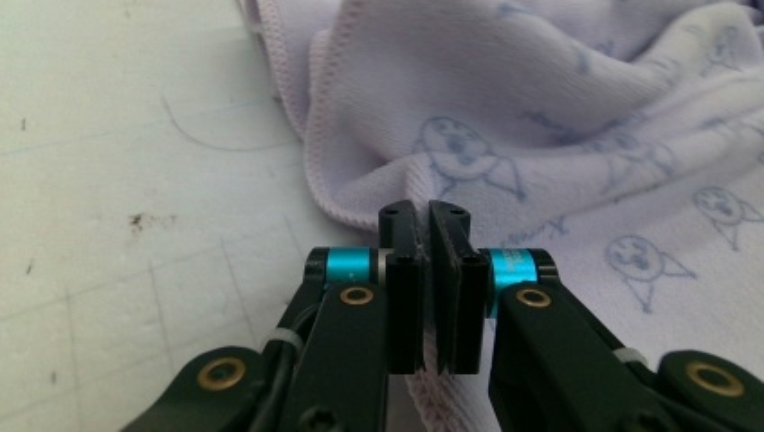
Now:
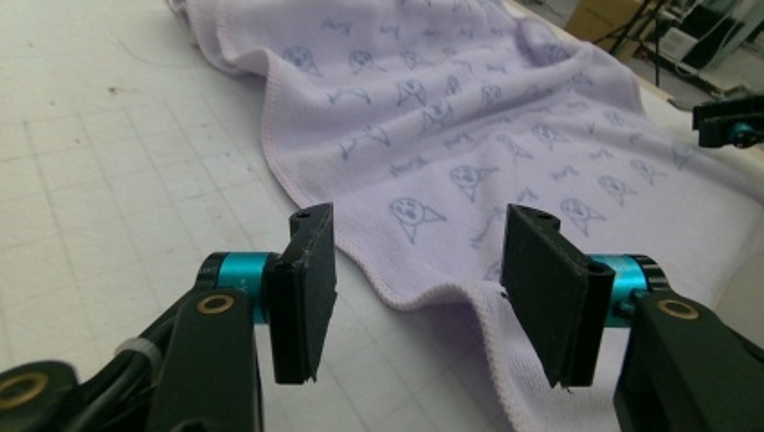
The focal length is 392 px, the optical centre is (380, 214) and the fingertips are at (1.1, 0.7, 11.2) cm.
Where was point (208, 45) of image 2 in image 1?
[295, 104]
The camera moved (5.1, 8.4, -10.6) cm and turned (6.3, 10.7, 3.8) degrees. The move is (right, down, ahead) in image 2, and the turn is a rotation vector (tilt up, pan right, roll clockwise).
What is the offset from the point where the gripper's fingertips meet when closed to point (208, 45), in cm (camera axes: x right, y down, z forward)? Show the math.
In image 1: (295, 104)
Lens distortion: small
Corrected for the turn = (295, 104) rotated by (-6.3, -10.7, -3.8) degrees = (211, 153)
Disparity in y = 153 - 45 = 108 px
Pixels from centre = 153 - 214 = -61 px
Depth = (focal length * move down - pixels from centre * move ahead) / disparity = (392 * 8.4 - (-61) * (-10.6)) / 108 = (3292.8 - 646.6) / 108 = 2646.2 / 108 = 24.5 cm
Right of the camera = (x - centre x) * depth / focal length = (208 - 380) * 24.5 / 392 = -10.8 cm
Down from the camera = (y - centre y) * depth / focal length = (45 - 214) * 24.5 / 392 = -10.6 cm
Offset = (right, down, depth) - fingertips = (-10.8, -10.6, 24.5) - (1.1, 0.7, 11.2) = (-11.9, -11.3, 13.3) cm
Between the fingers? no
